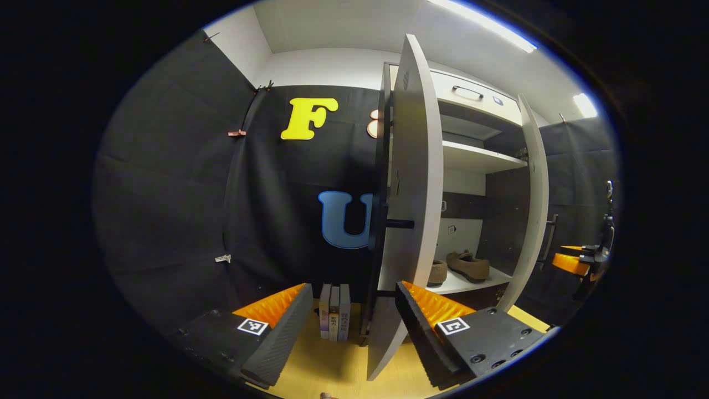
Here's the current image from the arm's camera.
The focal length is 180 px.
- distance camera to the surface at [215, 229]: 66.1 centimeters.
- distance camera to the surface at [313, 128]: 91.7 centimeters.
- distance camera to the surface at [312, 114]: 91.4 centimeters.
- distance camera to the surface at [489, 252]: 55.9 centimeters.
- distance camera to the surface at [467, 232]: 65.4 centimeters.
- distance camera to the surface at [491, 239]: 56.6 centimeters.
